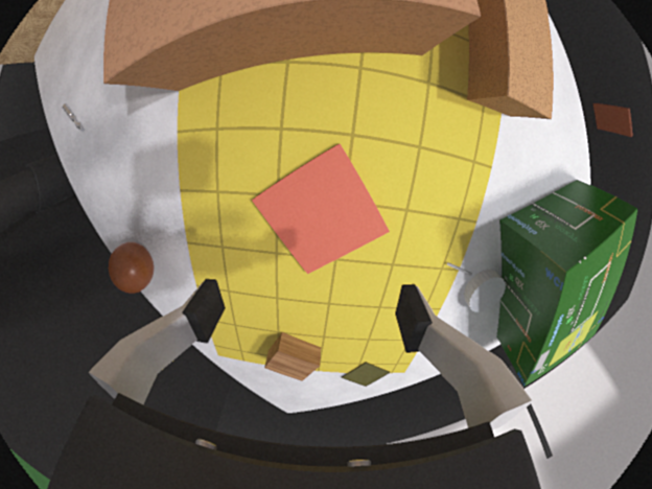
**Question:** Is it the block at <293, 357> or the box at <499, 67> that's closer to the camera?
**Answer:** The box.

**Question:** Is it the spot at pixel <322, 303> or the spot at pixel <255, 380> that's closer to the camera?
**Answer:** The spot at pixel <322, 303>.

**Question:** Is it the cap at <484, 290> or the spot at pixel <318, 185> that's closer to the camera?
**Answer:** The spot at pixel <318, 185>.

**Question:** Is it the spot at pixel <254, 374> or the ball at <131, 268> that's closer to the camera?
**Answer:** The ball at <131, 268>.

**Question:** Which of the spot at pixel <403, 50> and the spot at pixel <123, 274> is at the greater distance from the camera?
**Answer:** The spot at pixel <123, 274>.

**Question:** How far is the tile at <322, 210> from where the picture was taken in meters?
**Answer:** 0.19 m.

